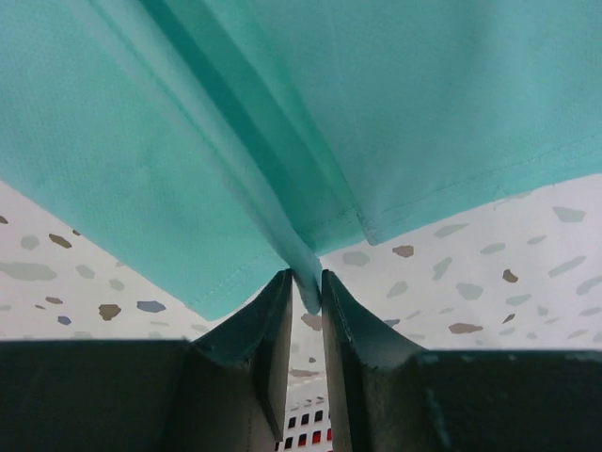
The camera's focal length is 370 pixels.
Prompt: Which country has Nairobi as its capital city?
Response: Kenya

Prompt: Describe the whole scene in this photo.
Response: Dark gripper fingers are pinching a fold of teal fabric and lifting it up. The rest of the fabric lies on a white surface speckled with grey and brown terrazzo-like patches. Part of a white object with rows of small holes, a few showing red, is visible at the bottom.

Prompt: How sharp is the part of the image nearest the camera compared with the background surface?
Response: Slightly softer and blurrier

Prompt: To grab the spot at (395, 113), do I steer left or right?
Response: right

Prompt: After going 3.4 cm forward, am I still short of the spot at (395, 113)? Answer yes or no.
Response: no

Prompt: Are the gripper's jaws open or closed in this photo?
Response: The gripper is closed, or nearly so, with its fingertips pinching what is between them.

